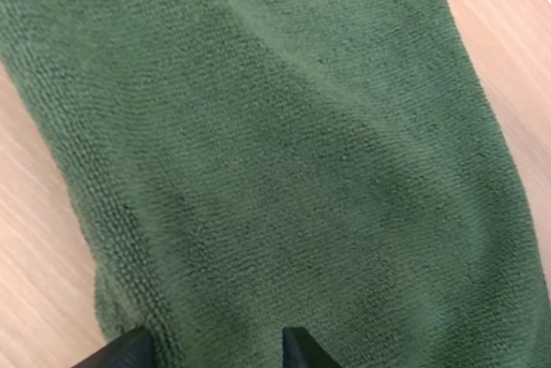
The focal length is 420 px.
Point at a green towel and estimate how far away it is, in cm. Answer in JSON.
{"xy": [281, 156], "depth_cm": 15.0}
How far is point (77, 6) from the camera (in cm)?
14.3
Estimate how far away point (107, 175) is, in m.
0.126
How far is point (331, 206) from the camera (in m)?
0.151
